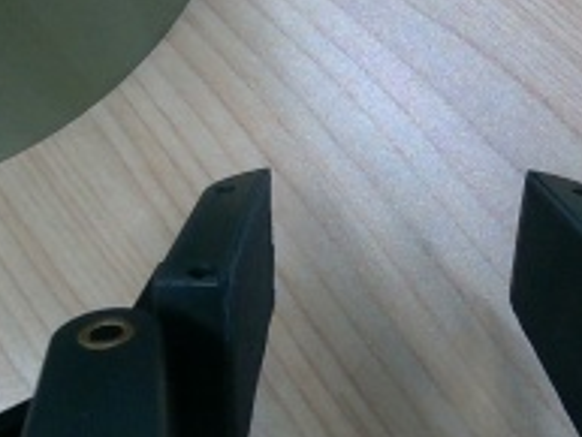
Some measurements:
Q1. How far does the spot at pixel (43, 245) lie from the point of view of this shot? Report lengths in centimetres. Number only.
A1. 13.9

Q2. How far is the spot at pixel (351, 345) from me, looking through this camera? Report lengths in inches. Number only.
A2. 4.9

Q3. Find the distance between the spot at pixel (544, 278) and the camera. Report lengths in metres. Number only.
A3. 0.089

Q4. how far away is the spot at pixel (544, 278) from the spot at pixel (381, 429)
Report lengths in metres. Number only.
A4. 0.046

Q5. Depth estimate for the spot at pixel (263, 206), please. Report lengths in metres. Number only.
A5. 0.098

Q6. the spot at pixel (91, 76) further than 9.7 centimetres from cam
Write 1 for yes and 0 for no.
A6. 1

